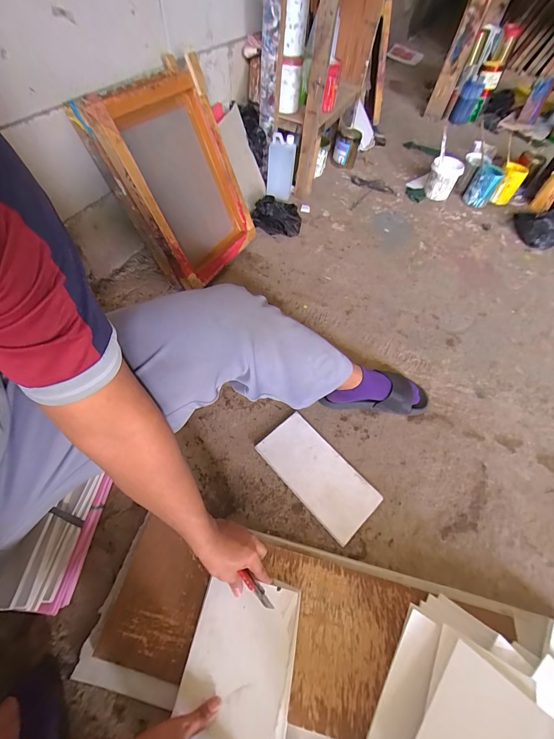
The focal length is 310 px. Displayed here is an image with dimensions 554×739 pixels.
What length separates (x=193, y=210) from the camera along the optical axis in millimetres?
976

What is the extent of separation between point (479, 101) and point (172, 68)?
1.609 meters

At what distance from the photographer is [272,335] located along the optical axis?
454 millimetres

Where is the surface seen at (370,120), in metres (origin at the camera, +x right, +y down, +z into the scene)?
(0.488, -1.293, 1.630)

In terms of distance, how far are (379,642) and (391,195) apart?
146.3 cm

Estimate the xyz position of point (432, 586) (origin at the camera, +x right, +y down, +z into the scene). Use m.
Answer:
(0.295, 0.411, 0.595)

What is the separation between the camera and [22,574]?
0.481 meters

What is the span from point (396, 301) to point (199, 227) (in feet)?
2.207

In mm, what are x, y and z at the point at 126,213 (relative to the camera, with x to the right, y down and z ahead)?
(-408, -421, 848)

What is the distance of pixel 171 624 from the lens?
1.726 feet

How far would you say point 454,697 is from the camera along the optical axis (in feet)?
1.459

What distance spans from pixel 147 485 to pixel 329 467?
1.385 feet

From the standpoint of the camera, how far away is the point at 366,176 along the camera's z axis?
1417 mm

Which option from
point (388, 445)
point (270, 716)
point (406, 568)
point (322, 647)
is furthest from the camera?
point (388, 445)

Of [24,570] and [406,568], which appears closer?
[24,570]

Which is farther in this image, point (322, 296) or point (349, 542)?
point (322, 296)

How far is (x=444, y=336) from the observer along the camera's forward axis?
940 millimetres

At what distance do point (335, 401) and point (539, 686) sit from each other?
54.3 cm

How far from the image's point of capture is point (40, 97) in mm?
614

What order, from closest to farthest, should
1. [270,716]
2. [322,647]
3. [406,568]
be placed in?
[270,716] < [322,647] < [406,568]

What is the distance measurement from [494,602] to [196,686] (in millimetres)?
542

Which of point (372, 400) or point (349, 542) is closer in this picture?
point (349, 542)

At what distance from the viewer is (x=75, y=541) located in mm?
555
